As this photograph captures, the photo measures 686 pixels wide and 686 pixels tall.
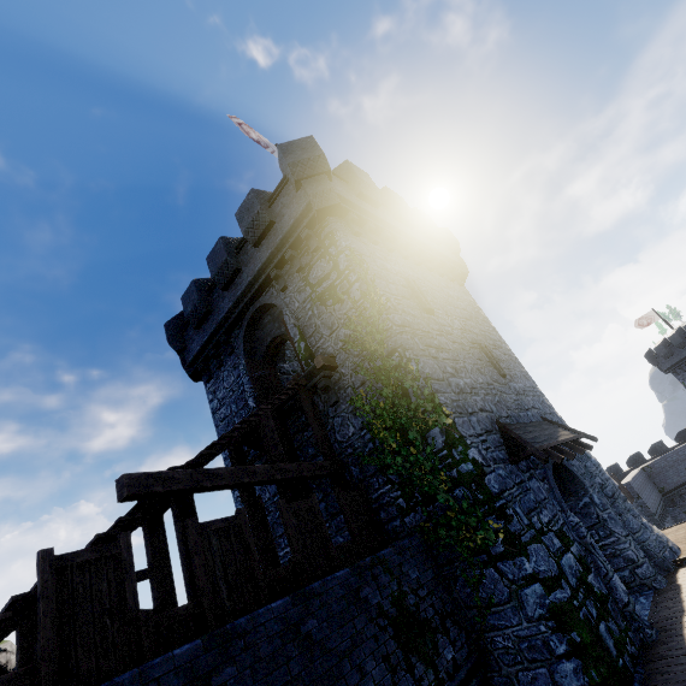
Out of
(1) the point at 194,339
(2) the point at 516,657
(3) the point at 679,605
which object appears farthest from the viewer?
(1) the point at 194,339

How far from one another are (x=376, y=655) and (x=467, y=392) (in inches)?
266

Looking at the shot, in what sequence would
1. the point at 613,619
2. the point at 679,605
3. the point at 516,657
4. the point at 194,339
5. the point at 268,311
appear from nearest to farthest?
the point at 516,657
the point at 613,619
the point at 679,605
the point at 268,311
the point at 194,339

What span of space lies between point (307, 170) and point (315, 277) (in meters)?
3.70

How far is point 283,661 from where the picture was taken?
5354 mm

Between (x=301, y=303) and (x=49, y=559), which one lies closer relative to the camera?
(x=49, y=559)

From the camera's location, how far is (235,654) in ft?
16.4

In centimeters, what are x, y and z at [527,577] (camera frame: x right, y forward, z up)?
(379, 778, -479)

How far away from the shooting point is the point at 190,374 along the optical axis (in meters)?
17.7

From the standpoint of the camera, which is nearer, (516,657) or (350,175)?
(516,657)

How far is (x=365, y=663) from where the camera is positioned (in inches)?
244

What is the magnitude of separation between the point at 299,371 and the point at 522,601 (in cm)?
1400

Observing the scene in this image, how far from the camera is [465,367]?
12.3 metres

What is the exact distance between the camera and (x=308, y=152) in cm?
1350

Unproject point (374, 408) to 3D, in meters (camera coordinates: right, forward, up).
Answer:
(0.89, 10.71, -1.81)

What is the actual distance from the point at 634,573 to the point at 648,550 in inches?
56.3

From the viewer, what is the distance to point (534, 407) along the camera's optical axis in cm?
1455

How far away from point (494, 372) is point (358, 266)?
641cm

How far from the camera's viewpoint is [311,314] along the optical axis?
13.1 meters

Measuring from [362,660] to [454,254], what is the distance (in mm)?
18315

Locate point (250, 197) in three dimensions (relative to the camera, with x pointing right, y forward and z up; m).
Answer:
(-3.49, 14.74, 5.53)

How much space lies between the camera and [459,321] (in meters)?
15.1

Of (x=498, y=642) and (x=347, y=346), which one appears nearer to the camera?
(x=498, y=642)
